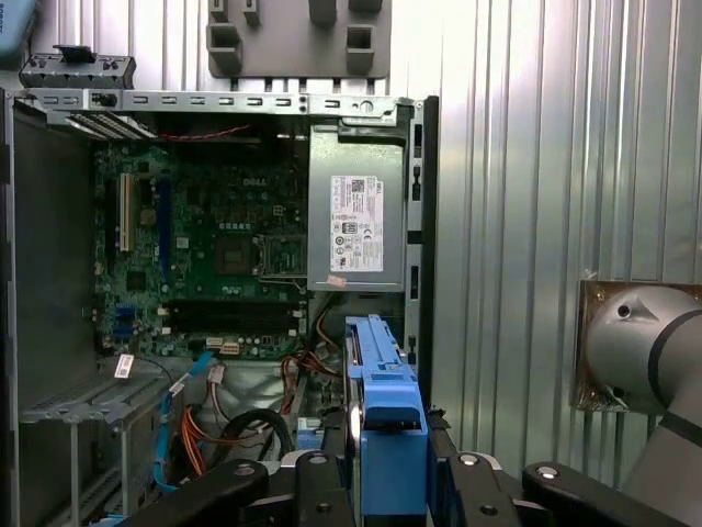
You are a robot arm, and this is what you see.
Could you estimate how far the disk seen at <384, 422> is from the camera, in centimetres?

13.5 centimetres.

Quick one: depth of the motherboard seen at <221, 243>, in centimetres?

48.8 centimetres.

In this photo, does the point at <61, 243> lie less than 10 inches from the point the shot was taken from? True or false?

False.

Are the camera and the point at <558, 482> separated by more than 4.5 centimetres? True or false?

True.

